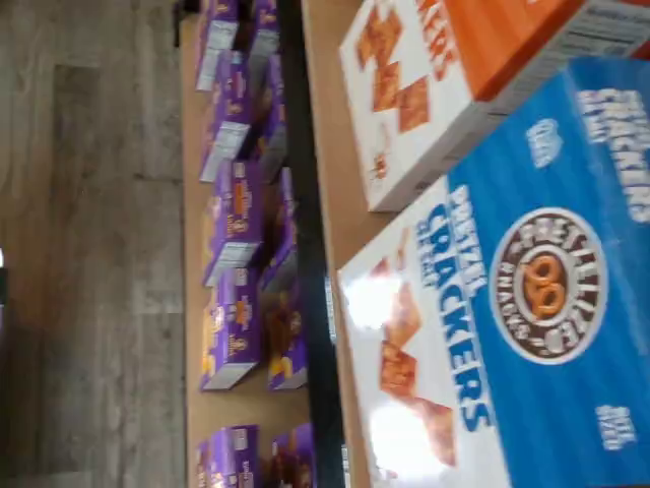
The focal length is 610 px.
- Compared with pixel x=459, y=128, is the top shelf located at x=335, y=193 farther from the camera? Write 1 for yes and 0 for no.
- 1
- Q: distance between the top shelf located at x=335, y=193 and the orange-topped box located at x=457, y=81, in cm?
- Best guess: 12.8 cm.
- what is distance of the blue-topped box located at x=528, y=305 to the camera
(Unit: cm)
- Looks like 23.3 cm.
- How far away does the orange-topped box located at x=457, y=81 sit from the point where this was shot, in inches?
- About 12.8 in.
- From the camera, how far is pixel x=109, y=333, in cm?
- The camera is 104.7 cm from pixel x=109, y=333.
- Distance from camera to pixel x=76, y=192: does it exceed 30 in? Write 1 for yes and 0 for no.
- 1
